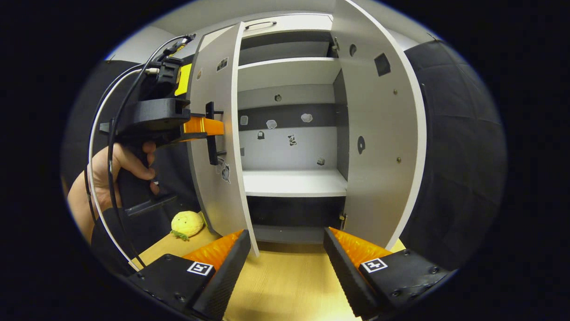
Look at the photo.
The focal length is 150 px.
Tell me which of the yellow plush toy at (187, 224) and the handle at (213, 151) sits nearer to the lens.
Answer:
handle
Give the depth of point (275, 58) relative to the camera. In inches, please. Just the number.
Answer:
23.2
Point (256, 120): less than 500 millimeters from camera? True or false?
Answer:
False
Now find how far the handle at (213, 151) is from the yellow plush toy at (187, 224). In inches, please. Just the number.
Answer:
22.7
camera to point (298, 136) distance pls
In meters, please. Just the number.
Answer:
0.646
